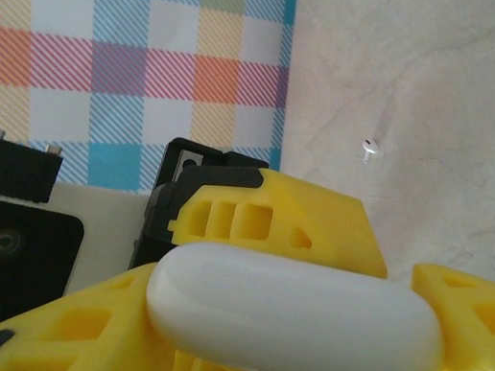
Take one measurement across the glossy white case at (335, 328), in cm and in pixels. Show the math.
Physical span ≈ 5.2 cm
Opposite edges: (146, 288), (439, 350)
Apparent span = √((439 - 146)² + (350 - 288)²) = 299 px
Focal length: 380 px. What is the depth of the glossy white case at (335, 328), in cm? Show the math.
Depth = focal length × physical span / apparent span = 380 × 5.2 / 299 = 6.6 cm
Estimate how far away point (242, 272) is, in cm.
6.6
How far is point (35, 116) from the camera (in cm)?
60.9
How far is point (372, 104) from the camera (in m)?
0.499
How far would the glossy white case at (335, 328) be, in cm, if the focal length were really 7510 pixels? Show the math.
Depth = focal length × physical span / apparent span = 7510 × 5.2 / 299 = 130.6 cm
